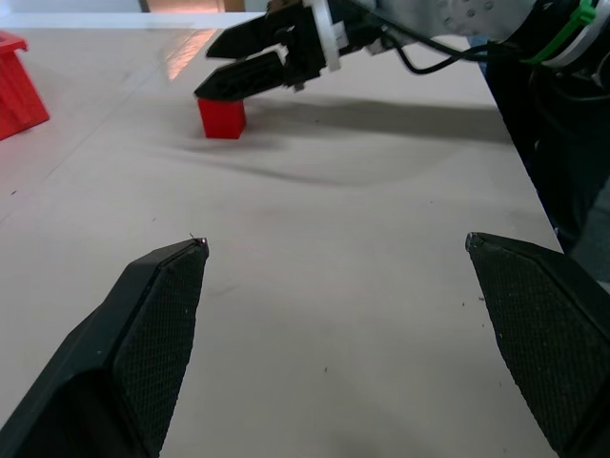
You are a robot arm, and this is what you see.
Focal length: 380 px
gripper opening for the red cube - 0.037 metres.
